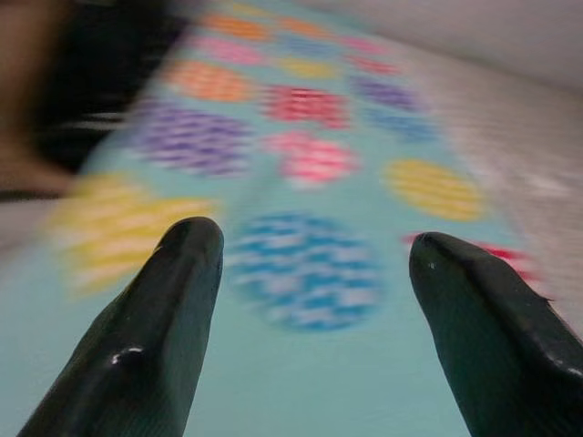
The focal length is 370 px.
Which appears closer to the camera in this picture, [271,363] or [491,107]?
[271,363]

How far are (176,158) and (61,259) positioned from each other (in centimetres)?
14.9

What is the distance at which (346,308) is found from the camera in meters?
0.266

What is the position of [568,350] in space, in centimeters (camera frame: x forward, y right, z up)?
(5.7, 4.3, -2.1)

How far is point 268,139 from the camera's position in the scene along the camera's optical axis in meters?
0.437

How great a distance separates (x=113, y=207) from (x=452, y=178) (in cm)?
42.2

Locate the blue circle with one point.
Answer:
(305,268)

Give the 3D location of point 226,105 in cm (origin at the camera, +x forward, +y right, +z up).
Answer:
(47.7, -8.7, 14.5)

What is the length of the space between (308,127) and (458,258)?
43.6cm

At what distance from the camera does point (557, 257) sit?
423 mm

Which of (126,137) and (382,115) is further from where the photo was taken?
(382,115)

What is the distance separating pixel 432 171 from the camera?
1.648ft

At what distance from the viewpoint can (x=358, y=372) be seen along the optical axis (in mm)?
227

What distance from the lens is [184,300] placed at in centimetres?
6.6

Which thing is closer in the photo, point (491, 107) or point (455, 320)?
point (455, 320)

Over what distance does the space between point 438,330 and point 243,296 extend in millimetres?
177

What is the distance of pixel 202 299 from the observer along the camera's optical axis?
79 millimetres

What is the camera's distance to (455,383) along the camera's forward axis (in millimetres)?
79
